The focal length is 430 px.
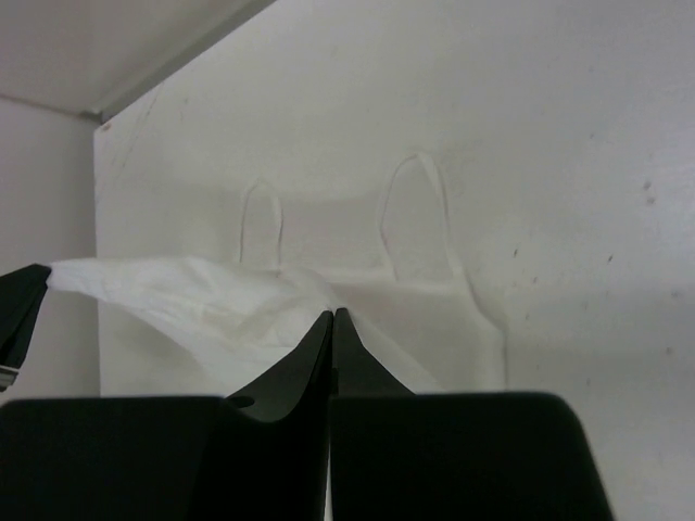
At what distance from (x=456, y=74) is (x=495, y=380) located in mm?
209

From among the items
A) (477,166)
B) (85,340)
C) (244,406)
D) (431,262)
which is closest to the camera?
(244,406)

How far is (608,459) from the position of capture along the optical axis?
0.771 feet

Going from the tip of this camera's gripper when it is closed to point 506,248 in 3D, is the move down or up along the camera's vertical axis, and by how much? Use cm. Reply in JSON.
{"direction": "up", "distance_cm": 3.0}

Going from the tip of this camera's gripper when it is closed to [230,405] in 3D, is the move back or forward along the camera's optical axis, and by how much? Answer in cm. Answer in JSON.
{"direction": "back", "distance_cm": 11.1}

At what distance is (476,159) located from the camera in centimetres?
28.5

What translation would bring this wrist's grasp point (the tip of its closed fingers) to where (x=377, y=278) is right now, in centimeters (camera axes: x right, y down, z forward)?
(2.7, -0.8, 18.8)

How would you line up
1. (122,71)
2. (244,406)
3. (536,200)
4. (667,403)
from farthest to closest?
(122,71), (536,200), (667,403), (244,406)

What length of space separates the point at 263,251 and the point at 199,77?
24.1 cm

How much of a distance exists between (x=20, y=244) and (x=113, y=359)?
0.248 metres

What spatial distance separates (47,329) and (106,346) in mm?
120

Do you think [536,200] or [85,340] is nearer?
[536,200]

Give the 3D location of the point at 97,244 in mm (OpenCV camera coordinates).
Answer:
(-423, -33, 710)

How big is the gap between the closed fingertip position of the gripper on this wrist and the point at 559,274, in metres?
0.166

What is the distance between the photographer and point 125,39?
0.524 metres

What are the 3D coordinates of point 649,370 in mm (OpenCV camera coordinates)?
(159, 56, 223)

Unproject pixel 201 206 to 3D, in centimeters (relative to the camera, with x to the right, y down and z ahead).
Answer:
(-17.4, -6.8, 50.2)

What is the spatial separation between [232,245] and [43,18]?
0.339 metres

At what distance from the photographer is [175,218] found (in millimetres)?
541

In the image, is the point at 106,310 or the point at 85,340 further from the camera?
the point at 85,340

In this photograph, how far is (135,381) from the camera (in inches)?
24.41

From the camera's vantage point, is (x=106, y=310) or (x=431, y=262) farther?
(x=106, y=310)

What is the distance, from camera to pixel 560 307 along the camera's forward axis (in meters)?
0.251

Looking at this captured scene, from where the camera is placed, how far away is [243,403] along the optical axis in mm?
74

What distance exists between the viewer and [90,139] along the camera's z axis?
78.4cm

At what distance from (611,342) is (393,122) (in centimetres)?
21.1

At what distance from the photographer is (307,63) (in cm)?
38.8
